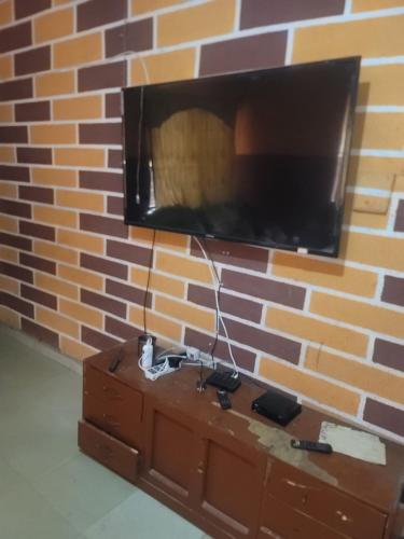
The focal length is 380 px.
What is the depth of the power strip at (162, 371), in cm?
171.1
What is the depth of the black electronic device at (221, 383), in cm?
166.7
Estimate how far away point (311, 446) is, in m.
1.292
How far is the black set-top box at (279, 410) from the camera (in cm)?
148.9
